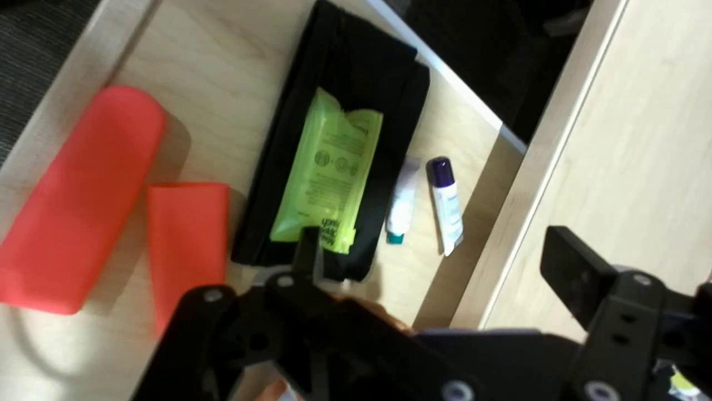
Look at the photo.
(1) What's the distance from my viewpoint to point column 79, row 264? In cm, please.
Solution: 20 cm
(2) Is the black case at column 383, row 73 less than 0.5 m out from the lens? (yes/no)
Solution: yes
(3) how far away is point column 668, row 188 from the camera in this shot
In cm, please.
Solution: 41 cm
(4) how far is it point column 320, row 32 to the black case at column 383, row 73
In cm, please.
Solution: 5 cm
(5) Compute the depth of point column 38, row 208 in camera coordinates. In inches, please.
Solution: 8 in
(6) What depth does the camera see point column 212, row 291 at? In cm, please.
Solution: 11 cm
